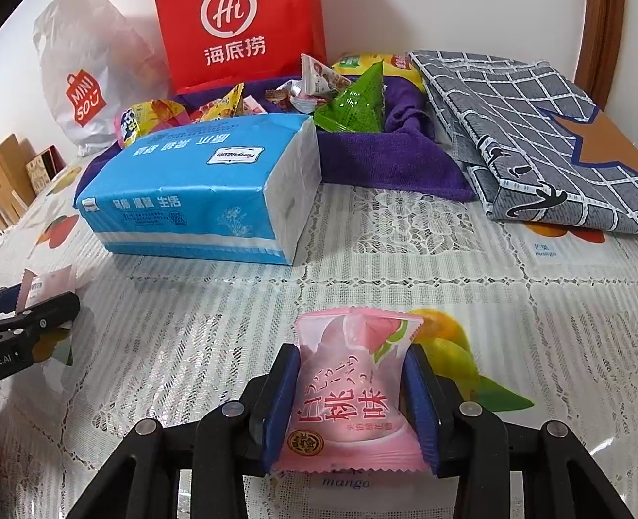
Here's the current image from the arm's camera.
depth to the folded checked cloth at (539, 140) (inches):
8.2
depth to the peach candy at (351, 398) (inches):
3.5
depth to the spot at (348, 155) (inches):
7.8
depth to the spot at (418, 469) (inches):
2.7
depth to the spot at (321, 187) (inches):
8.3
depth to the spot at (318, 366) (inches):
4.0
